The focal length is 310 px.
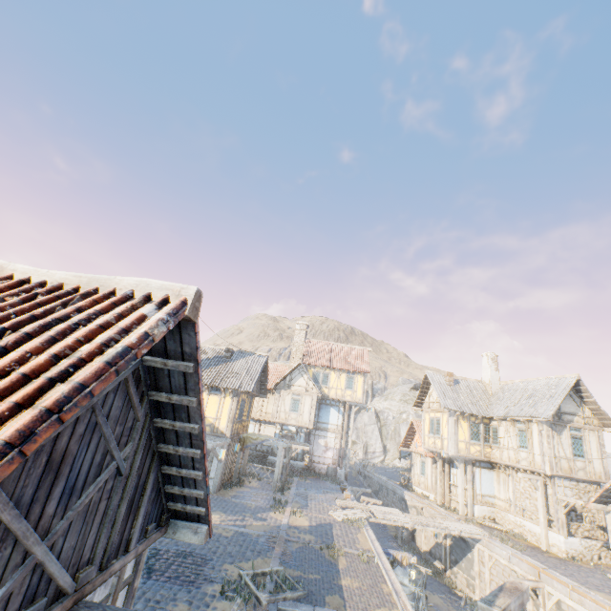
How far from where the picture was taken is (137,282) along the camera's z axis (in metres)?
3.14

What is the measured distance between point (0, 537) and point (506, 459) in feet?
85.2

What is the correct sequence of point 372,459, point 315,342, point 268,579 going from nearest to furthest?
point 268,579, point 315,342, point 372,459

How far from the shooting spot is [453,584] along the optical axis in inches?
730

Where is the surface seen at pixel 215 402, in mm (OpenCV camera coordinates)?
(-5805, 6235, 19656)

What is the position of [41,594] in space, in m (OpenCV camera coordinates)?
(-2.20, 2.41, 2.55)

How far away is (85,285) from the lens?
312cm

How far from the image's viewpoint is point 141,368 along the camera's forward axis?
11.5 feet

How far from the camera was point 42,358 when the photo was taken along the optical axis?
6.59ft

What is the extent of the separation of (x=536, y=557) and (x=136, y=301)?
22.9 m

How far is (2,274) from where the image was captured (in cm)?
318

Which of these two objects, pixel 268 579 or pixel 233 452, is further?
pixel 233 452

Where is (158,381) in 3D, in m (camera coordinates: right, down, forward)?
(-1.75, 0.91, 3.65)

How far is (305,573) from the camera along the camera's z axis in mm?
10492

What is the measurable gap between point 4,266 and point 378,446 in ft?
215

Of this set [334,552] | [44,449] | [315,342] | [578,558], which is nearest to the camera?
[44,449]

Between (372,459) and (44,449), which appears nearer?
(44,449)

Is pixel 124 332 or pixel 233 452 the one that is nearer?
pixel 124 332

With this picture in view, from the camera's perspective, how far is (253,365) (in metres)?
22.2

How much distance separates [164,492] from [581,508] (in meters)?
24.0

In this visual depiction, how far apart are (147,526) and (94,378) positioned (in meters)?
3.53

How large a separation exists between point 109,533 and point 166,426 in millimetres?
1171

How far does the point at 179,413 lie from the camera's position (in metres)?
3.85
